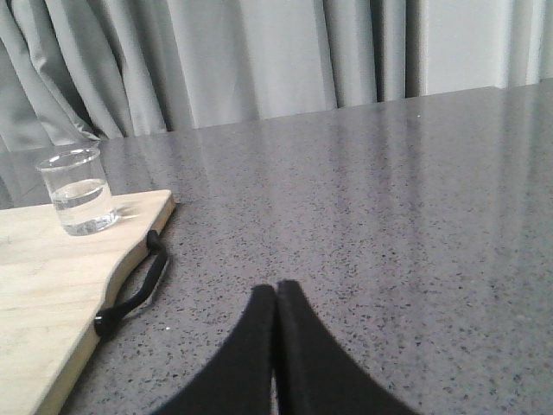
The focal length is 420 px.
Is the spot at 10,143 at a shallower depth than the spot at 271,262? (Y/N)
N.
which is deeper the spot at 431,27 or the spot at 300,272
The spot at 431,27.
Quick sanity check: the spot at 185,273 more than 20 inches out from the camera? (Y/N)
N.
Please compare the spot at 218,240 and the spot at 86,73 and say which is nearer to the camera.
The spot at 218,240.
